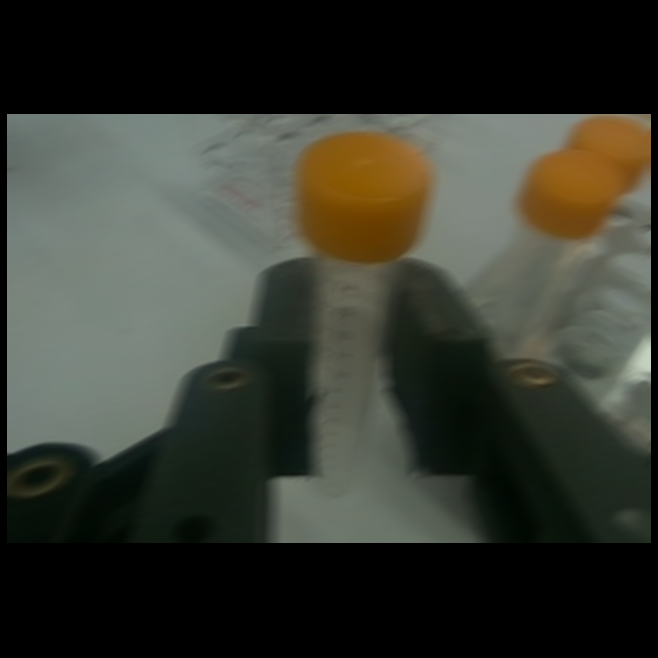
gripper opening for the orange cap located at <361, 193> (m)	0.02
